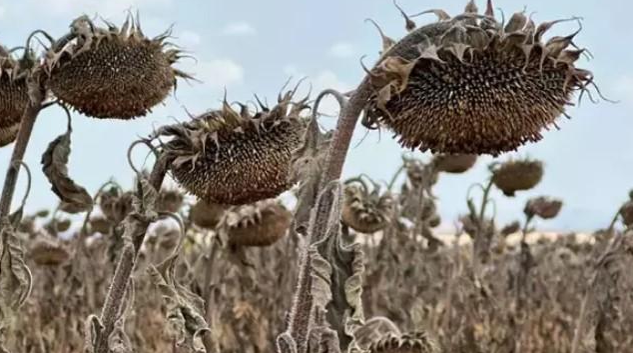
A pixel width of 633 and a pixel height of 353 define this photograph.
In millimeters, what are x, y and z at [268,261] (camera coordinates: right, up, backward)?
(-481, -842, -11997)

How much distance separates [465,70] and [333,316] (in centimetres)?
55

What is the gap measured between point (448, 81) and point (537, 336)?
7593mm

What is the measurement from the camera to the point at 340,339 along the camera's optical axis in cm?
235

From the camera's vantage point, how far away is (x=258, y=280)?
10255 millimetres

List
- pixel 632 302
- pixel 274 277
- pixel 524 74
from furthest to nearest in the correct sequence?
1. pixel 632 302
2. pixel 274 277
3. pixel 524 74

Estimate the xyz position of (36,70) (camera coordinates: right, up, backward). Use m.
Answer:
(-0.77, 0.29, -3.32)

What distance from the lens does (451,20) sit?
240cm

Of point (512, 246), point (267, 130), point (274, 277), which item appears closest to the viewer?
point (267, 130)

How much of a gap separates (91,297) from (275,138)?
6414 mm

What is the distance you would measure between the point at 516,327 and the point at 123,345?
5.63 metres

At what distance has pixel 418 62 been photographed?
2.35 metres

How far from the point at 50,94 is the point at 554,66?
160cm

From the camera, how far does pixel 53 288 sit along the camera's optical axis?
944 centimetres

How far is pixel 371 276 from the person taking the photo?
8.40 m

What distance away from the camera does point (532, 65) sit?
2.40 meters

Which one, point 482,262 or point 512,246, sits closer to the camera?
point 482,262

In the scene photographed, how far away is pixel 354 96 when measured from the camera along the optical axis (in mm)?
2404

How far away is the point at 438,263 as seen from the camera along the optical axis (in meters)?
14.4

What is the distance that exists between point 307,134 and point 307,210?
0.15m

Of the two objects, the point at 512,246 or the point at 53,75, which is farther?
the point at 512,246

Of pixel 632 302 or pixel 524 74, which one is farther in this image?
pixel 632 302

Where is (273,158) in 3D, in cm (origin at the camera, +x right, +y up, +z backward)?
(-11, 4, -293)
